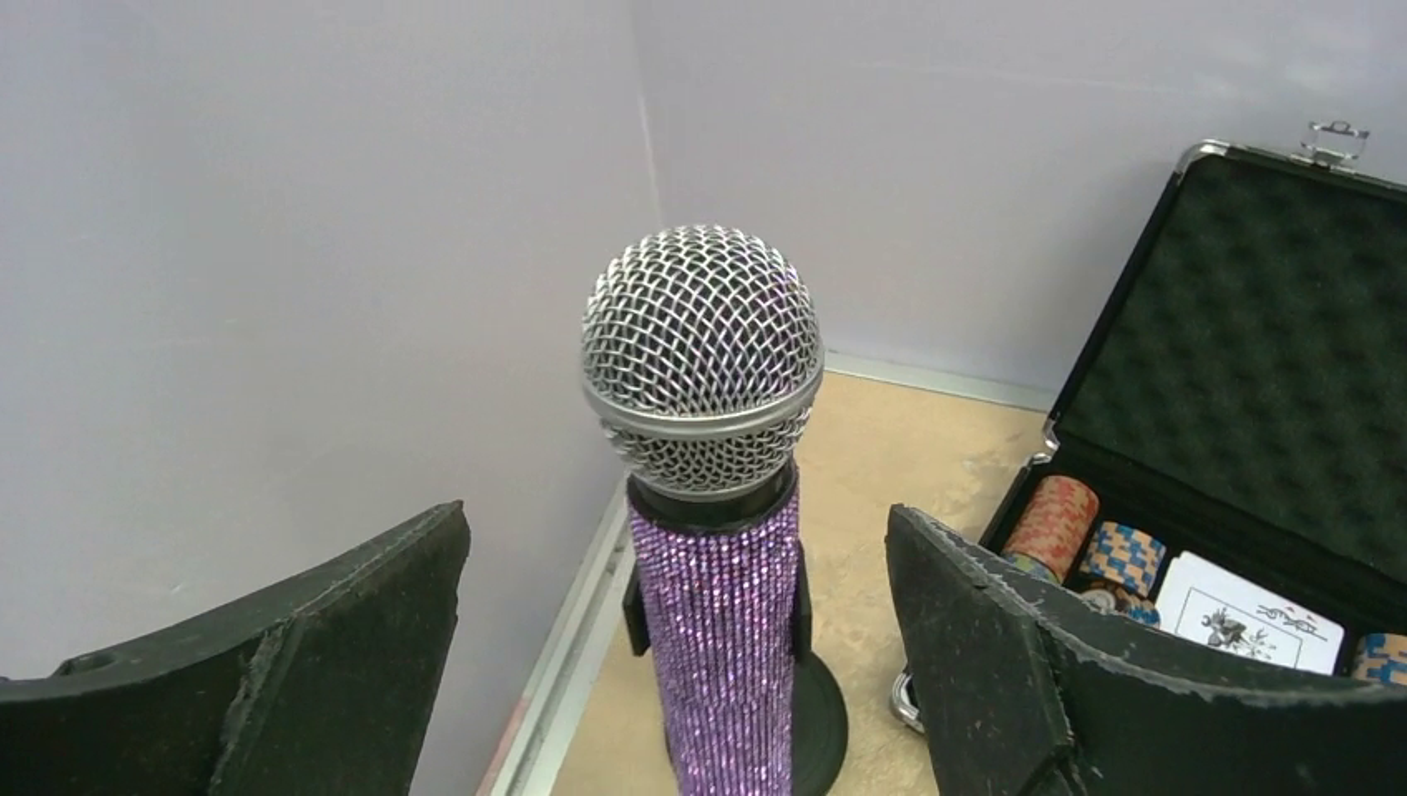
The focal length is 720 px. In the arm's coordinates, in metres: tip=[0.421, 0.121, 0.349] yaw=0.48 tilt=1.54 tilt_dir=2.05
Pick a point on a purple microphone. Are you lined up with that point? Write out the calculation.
Purple microphone: at (701, 332)
Where the gripper would land if lowered vertically: (682, 546)
Offset right in the image ≈ 0.009 m
Offset up in the image ≈ 0.019 m
Image right, in the arm's axes = (cos(yaw), sin(yaw)) = (cos(0.48), sin(0.48)) = (0.887, 0.462)
Image up, in the arm's axes = (-sin(yaw), cos(yaw)) = (-0.462, 0.887)
Move = offset right × image right + offset up × image up = 0.009 × (0.887, 0.462) + 0.019 × (-0.462, 0.887) = (-0.001, 0.021) m
Goal = tip + move = (0.421, 0.121) + (-0.001, 0.021) = (0.420, 0.142) m
Distance to move = √((-0.001)² + 0.021²) = 0.021 m
Lined up (within 0.02 m)? 0.021 ≥ 0.02, so no
